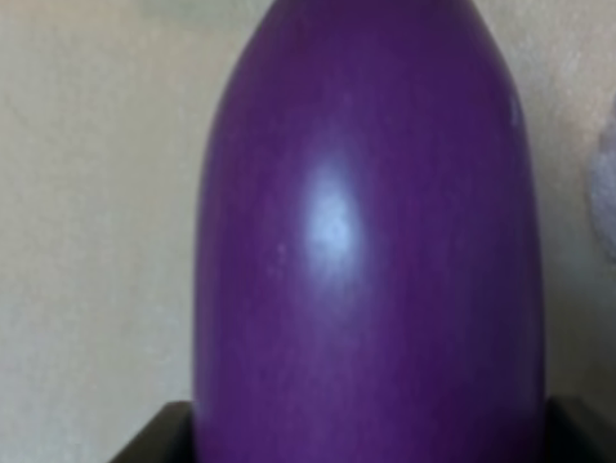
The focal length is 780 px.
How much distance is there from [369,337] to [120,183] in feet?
0.35

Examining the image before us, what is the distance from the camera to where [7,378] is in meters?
0.18

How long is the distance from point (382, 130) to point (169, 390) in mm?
119

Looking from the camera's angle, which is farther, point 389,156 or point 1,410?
point 1,410

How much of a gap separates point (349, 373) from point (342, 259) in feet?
0.04

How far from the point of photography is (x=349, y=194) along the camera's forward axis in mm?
87

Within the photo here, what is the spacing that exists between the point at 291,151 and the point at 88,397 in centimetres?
11.8

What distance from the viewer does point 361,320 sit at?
0.284 feet

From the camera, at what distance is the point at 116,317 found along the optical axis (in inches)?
7.24

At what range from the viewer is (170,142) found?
0.18 metres

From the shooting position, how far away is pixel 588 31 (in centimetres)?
20.1

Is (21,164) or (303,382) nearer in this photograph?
(303,382)

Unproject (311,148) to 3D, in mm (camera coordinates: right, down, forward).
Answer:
(0, -9, 89)

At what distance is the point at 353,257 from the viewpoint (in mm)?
87

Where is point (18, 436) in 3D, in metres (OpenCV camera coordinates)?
(-0.067, 0.047, 0.184)

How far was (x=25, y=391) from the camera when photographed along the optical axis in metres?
0.18

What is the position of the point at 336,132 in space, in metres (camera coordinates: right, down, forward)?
(0.003, -0.011, 0.088)

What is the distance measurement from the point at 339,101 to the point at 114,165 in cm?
10.2

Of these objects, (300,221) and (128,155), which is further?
(128,155)

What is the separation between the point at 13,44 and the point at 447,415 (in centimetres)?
12.8

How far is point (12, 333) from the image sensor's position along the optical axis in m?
0.18
